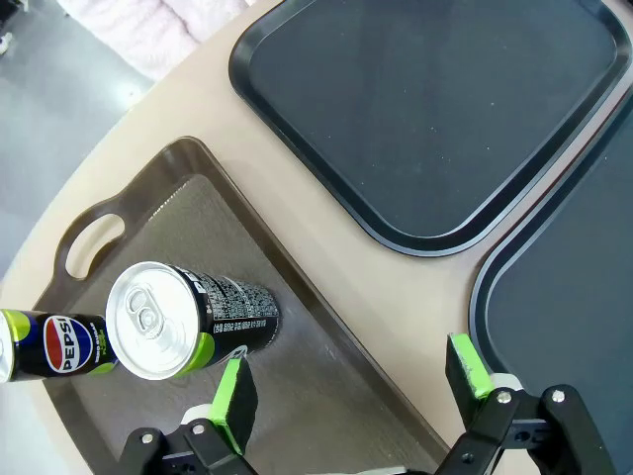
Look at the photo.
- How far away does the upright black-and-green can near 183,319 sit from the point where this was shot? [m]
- Looks like 0.14 metres.
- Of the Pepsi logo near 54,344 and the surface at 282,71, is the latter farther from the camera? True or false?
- true
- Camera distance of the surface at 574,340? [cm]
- 20 centimetres or so.
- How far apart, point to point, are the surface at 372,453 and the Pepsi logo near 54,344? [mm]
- Around 238 millimetres, point to point.
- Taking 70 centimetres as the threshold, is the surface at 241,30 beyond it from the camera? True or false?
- false
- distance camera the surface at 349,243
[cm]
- It's roughly 25 centimetres from the lens.
